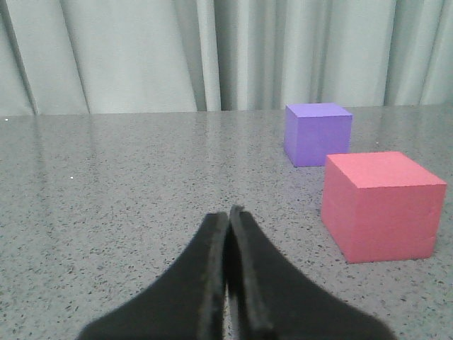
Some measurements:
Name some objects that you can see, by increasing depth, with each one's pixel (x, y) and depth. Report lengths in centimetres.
- red block: [376, 206], 22.8 cm
- purple block: [313, 132], 38.3 cm
- white curtain: [63, 57], 59.4 cm

